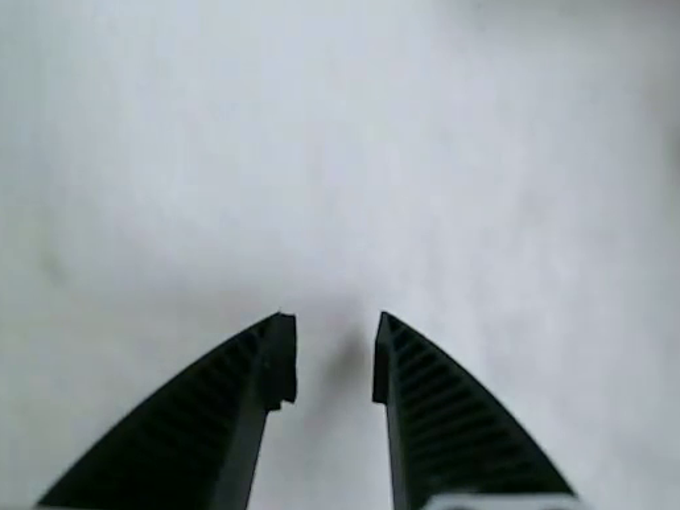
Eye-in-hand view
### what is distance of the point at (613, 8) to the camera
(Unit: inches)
It's 5.0in away.

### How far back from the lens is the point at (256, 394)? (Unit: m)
0.110m, roughly.

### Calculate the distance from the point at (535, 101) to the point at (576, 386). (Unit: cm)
They're about 6.2cm apart.

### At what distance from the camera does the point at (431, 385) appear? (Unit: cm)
I'd estimate 10.5cm.

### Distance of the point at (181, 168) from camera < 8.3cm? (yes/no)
no

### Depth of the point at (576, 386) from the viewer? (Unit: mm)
Roughly 129mm from the viewpoint.

